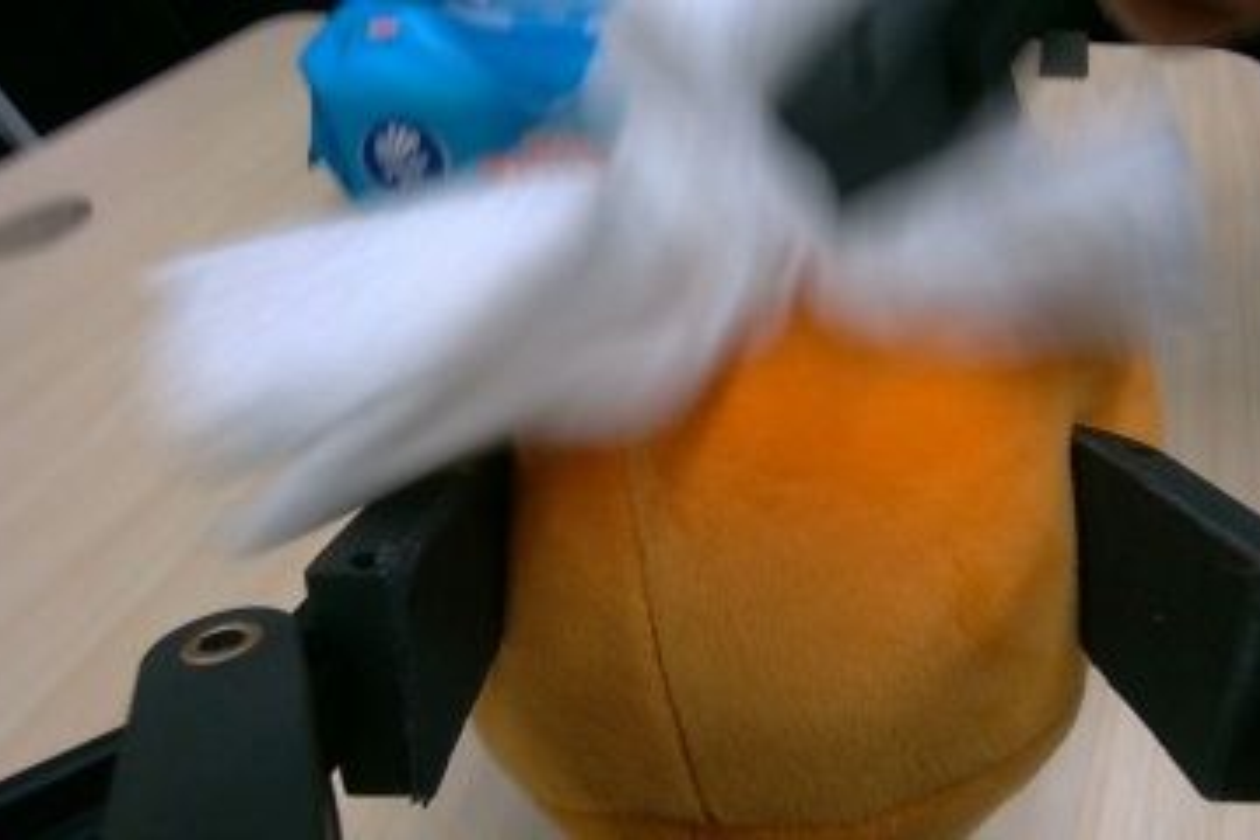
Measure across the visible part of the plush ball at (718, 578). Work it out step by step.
Physical size: about 6.1 cm
Edges: (516, 555), (1076, 621)
Size in the image = sqrt((1076 - 516)^2 + (621 - 555)^2) = 564 px
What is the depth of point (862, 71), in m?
0.079
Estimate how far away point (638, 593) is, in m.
0.074
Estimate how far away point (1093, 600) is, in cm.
8.2
